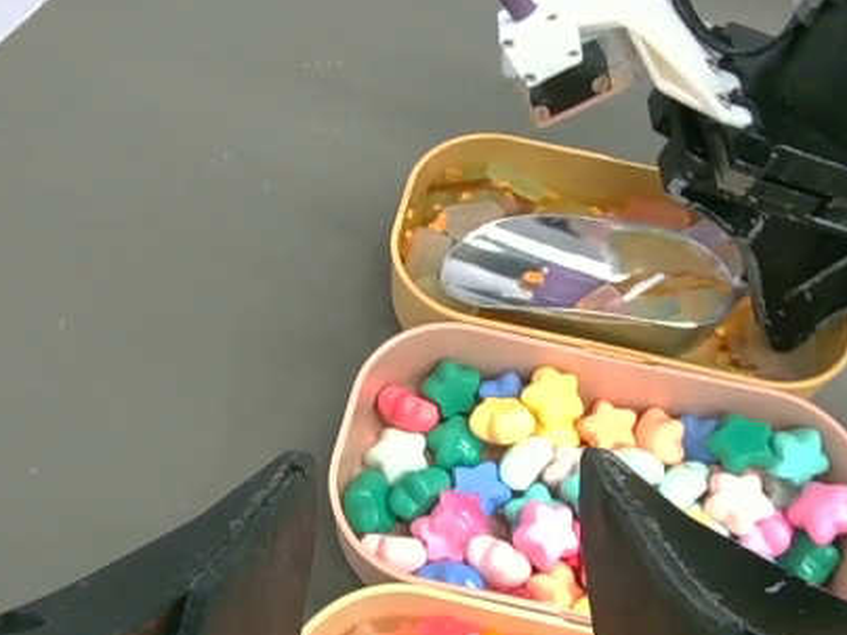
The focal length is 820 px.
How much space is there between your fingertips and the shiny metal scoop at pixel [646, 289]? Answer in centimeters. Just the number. 20.9
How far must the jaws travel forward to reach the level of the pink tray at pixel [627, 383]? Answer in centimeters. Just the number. 11.8
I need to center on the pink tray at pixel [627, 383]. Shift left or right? right
